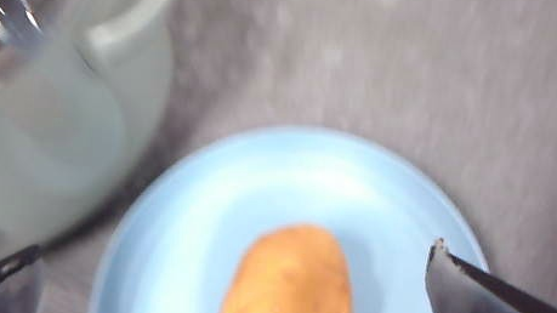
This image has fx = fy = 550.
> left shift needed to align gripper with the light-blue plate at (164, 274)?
yes
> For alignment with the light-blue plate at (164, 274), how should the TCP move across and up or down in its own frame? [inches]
left 1.6 in, then down 4.1 in
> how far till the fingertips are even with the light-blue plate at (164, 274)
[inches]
6.0 in
